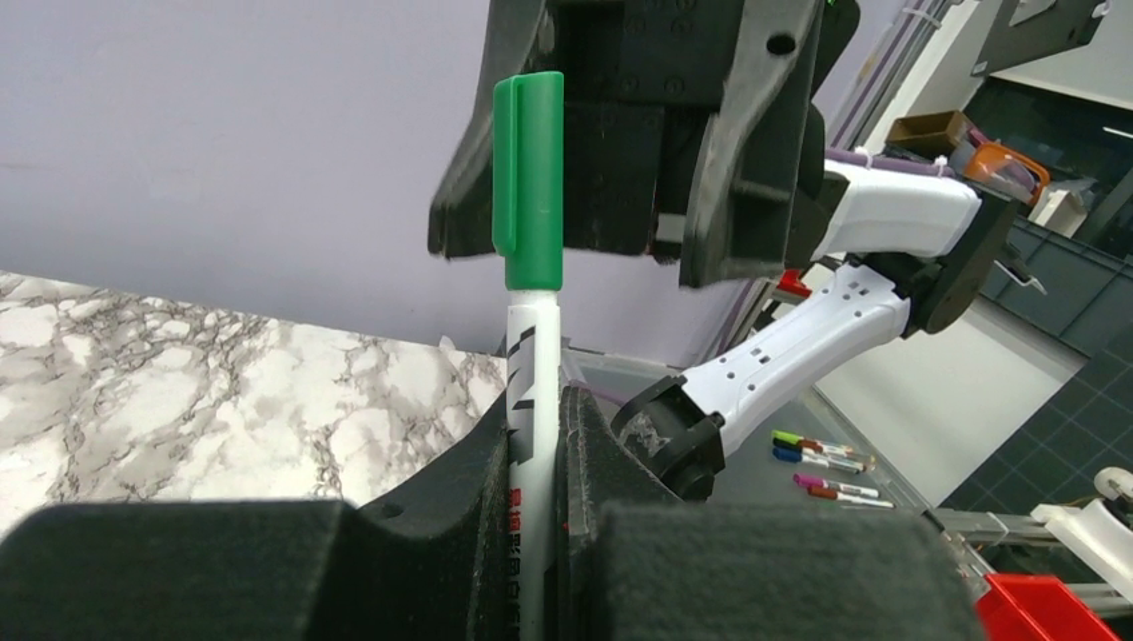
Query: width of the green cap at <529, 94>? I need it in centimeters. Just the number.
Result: 1.3
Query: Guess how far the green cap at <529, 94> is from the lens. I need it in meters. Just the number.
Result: 0.106
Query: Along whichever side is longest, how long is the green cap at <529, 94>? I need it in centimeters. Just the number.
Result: 3.9
